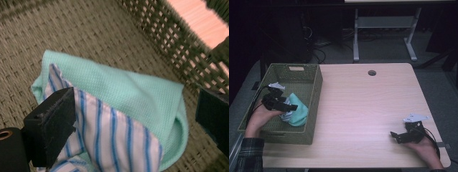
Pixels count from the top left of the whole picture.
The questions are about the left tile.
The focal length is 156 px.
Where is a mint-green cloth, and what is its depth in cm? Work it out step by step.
Pixel: (124, 86)
Opposite edges: (43, 56), (188, 137)
Apparent span = sqrt((188 - 43)^2 + (137 - 56)^2) = 166 px
Real span: about 17.6 cm
Depth = focal length * real span / apparent span = 156 * 17.6 / 166 = 16.5 cm
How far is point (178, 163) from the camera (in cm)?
17.7
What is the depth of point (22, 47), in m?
0.20
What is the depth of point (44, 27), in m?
0.21
